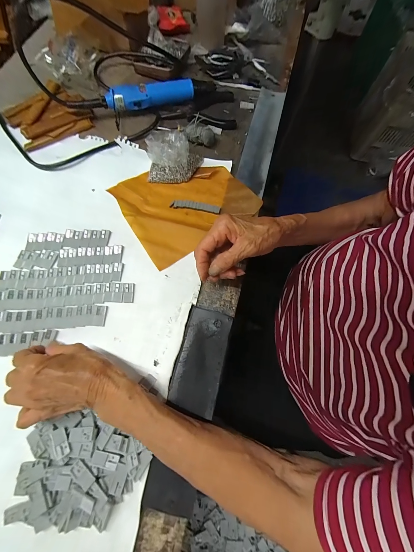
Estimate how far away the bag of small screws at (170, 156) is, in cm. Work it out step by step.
Edge pixels: (149, 158), (203, 158)
True span ≈ 8.9 cm
Apparent span = 203 - 149 = 54 px
Focal length ≈ 220 px
Depth = focal length × true span / apparent span = 220 × 8.9 / 54 = 36.3 cm
